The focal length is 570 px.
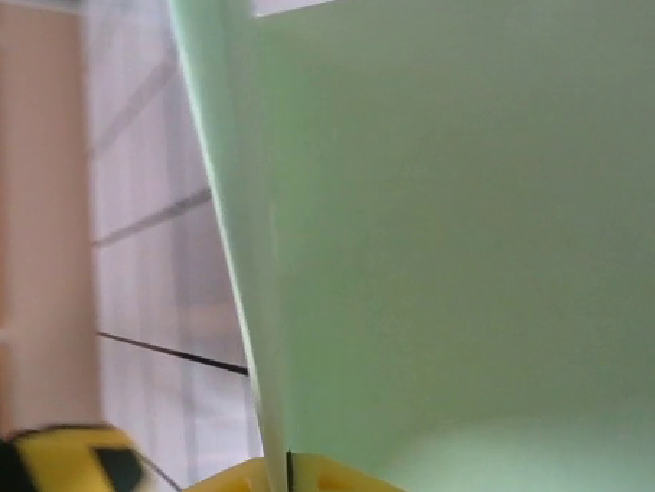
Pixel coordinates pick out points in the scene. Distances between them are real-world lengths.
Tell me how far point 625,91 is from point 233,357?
0.773ft

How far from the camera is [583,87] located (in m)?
0.13

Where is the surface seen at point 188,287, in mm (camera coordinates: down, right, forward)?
(28, -92, 368)

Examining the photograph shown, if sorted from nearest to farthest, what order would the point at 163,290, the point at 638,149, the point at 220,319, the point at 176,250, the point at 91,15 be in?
the point at 638,149, the point at 220,319, the point at 176,250, the point at 163,290, the point at 91,15

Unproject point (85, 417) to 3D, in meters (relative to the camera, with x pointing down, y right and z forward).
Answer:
(0.204, -0.288, 0.643)

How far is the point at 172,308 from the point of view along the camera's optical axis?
396mm

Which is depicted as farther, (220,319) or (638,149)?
(220,319)

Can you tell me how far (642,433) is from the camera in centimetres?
11.9

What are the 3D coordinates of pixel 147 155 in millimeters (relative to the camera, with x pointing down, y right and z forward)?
(-71, -140, 438)

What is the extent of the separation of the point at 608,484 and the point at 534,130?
0.08 m

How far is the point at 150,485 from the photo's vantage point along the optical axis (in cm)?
21.6

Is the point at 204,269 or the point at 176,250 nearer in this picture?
the point at 204,269

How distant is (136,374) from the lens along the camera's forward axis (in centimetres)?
49.0

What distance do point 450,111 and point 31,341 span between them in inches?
24.65

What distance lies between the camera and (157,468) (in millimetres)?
440

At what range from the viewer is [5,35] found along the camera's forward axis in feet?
2.12

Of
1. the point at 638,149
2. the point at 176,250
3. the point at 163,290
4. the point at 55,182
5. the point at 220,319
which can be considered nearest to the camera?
the point at 638,149

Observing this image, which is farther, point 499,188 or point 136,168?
point 136,168

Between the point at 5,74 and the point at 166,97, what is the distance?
0.38m

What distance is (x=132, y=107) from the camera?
0.47 m

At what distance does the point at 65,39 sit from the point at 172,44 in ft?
1.26

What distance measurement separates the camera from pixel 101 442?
0.22 meters

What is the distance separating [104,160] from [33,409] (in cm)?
30.1
